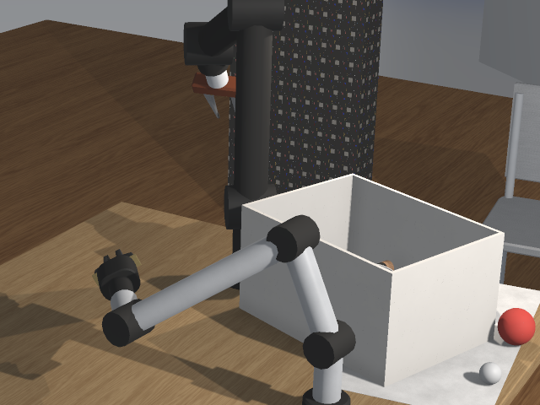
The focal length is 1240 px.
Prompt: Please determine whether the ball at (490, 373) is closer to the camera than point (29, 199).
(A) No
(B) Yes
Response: B

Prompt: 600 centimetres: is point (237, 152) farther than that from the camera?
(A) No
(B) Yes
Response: A

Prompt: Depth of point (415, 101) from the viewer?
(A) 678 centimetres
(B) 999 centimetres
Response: A

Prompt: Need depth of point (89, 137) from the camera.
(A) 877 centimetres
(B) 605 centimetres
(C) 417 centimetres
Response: B

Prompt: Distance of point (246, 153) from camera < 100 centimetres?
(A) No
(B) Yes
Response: A

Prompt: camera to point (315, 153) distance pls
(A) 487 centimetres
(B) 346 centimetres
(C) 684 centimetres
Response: A

